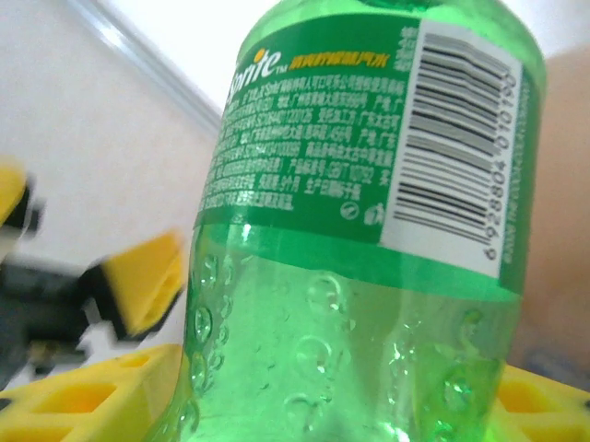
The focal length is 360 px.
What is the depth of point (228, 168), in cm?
7.7
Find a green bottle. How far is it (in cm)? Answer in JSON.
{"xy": [359, 258], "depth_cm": 6.3}
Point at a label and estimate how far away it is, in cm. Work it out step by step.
Pixel: (380, 131)
Edge pixels: (361, 242), (409, 18)
Apparent size = √((409 - 361)² + (242 - 18)²) = 229 px
Physical size ≈ 4.4 cm
Depth = focal length · physical size / apparent size = 360 · 4.4 / 229 = 6.9 cm
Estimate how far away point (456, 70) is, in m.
0.07
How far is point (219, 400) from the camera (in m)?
0.07
